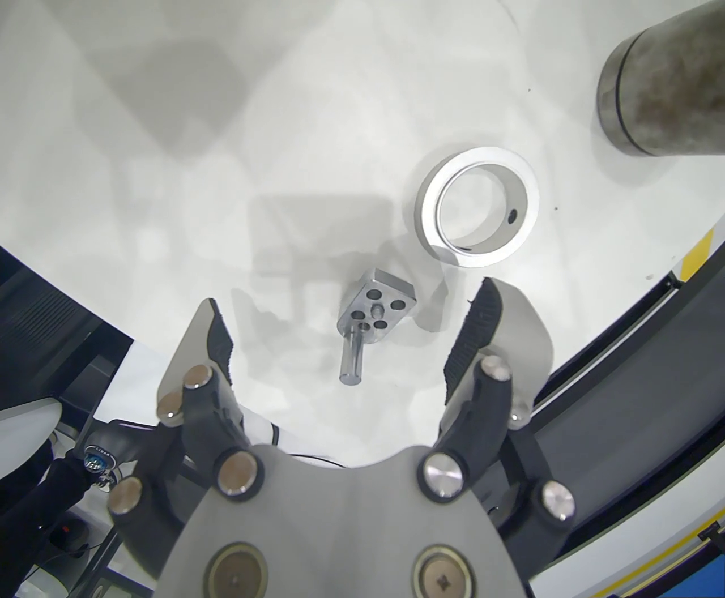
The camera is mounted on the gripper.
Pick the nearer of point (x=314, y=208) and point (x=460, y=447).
point (x=460, y=447)
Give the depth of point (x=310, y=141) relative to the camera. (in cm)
11.3 cm
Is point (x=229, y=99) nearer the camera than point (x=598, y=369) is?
yes
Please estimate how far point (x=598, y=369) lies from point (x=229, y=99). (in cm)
56.8 cm
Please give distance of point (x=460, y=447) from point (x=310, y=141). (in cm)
12.1 cm
